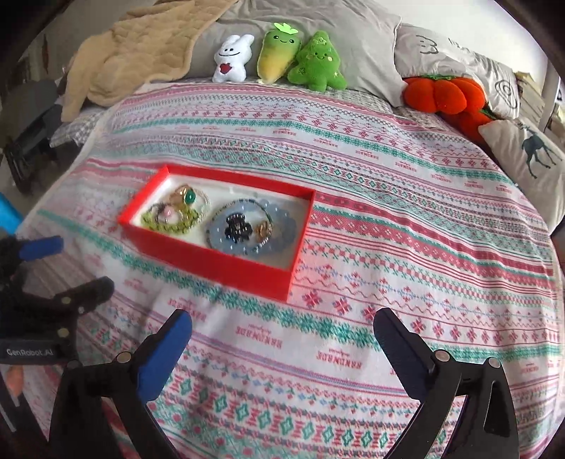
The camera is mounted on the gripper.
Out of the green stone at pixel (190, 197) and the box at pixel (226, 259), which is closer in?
box
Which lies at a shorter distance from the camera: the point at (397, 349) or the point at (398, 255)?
point at (397, 349)
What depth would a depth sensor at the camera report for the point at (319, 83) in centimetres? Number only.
45.7
